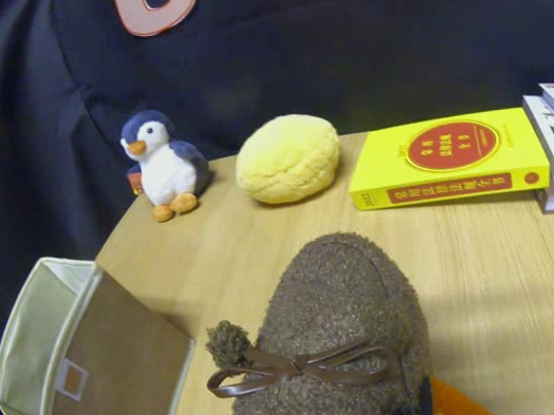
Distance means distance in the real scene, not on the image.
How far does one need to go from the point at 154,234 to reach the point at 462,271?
1.788 feet

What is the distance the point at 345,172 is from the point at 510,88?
0.369m

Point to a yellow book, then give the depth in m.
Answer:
(451, 157), 0.409 m

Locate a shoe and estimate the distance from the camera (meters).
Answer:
(335,343), 0.124 meters

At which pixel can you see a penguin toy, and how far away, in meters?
[163, 161], 0.634 meters

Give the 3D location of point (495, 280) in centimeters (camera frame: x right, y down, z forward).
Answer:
(22.5, 8.8, 30.2)

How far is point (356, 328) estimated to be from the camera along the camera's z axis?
0.126 meters

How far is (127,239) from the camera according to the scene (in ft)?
2.257

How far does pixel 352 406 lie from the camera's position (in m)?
0.098

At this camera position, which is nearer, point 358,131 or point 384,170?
point 384,170

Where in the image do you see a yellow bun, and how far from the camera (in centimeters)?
(288,157), 49.5 centimeters

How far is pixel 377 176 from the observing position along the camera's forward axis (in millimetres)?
452

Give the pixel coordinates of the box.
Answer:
(87, 370)

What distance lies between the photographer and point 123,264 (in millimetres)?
627

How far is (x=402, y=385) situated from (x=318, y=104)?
0.689m

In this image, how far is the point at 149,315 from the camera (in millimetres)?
353

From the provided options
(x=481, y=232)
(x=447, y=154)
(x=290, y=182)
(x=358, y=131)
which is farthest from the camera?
(x=358, y=131)

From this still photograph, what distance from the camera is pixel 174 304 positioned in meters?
0.482

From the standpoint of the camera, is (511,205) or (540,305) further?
(511,205)

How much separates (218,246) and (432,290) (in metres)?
0.334

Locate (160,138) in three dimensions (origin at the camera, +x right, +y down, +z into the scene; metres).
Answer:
(-0.228, -0.145, 0.618)

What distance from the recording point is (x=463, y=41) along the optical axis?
495 millimetres
